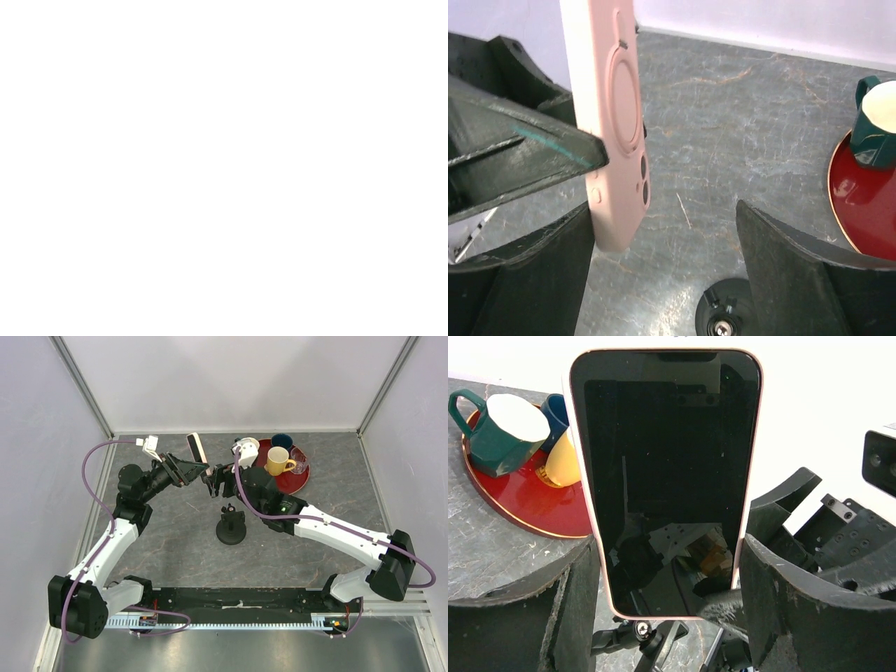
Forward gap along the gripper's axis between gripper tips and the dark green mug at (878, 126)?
16.3cm.
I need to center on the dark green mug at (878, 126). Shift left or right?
Right.
